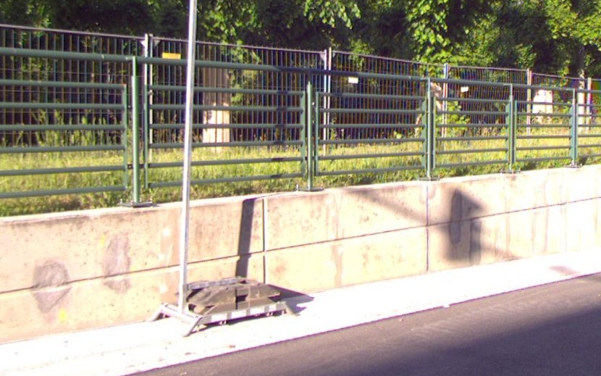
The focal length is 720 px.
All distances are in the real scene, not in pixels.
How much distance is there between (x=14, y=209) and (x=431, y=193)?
4641 millimetres

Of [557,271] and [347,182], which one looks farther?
[557,271]

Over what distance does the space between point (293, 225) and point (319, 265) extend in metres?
0.55

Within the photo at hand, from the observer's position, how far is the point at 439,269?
27.8 ft

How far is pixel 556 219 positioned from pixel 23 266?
7.86 m

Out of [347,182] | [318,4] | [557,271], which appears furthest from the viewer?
[318,4]

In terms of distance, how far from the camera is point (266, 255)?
6.84 metres

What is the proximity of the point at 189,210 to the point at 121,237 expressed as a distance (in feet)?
1.88

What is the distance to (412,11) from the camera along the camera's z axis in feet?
64.5

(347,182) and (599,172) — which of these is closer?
(347,182)

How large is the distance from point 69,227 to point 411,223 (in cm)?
412

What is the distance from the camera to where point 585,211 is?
11.3m

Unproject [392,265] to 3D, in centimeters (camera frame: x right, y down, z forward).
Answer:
(104, 83, 809)

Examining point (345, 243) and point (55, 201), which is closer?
point (55, 201)

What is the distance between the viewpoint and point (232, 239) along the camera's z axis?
21.6ft

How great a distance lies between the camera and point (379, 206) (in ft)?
25.8

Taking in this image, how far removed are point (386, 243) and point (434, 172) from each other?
2.23 meters

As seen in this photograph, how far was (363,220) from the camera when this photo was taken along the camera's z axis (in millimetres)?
7697

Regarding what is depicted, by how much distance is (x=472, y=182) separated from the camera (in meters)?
9.10

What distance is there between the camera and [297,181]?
8246mm

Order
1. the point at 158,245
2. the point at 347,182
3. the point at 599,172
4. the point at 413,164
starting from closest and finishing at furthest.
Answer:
the point at 158,245, the point at 347,182, the point at 413,164, the point at 599,172

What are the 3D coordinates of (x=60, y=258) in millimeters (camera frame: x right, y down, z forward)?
(-1802, 504, 5477)

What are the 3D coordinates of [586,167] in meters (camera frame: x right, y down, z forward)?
(4.51, -0.31, 11.22)
